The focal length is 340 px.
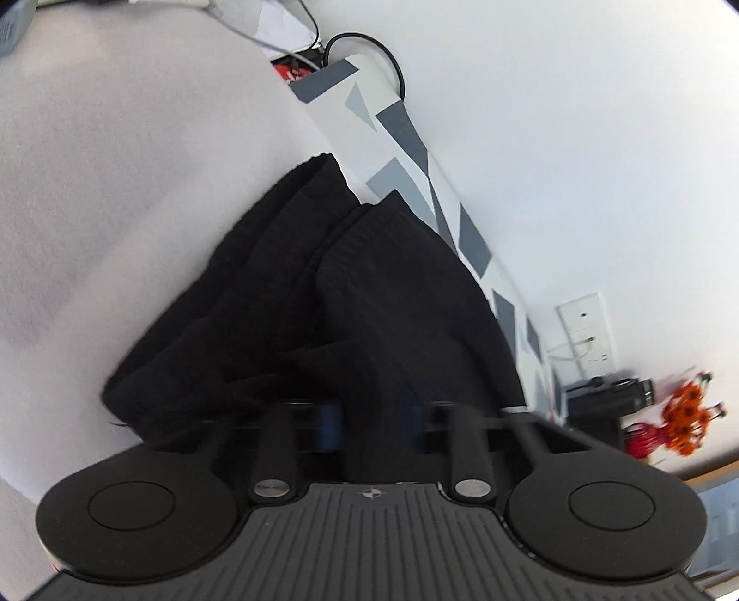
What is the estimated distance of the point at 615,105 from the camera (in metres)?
0.328

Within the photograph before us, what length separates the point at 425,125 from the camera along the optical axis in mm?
440

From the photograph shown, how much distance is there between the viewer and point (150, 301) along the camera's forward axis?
12.9cm

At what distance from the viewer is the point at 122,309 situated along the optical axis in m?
0.117

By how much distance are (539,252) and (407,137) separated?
30.2 centimetres

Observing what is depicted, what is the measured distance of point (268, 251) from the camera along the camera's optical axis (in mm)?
176

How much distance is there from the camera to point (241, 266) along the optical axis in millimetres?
166

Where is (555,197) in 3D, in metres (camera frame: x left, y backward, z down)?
(-0.290, -0.464, -0.171)

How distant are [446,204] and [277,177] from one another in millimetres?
295

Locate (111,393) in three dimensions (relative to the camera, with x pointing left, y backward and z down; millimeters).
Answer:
(100, -102, 33)

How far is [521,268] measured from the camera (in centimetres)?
57.1

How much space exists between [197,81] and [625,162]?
1.797ft

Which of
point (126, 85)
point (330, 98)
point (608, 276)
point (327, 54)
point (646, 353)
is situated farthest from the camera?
point (646, 353)

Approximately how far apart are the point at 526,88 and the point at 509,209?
0.647ft

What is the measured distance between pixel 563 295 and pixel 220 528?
2.212 ft

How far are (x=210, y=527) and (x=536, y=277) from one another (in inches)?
24.91

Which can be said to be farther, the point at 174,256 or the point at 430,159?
the point at 430,159

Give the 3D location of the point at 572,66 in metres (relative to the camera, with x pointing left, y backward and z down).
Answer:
(-0.269, -0.316, -0.320)

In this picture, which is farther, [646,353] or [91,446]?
[646,353]

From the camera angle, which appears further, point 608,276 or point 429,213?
point 608,276

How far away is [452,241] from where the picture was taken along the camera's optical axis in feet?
1.381

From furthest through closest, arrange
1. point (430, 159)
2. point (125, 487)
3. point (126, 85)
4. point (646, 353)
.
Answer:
point (646, 353)
point (430, 159)
point (126, 85)
point (125, 487)

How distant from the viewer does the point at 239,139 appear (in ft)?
0.629
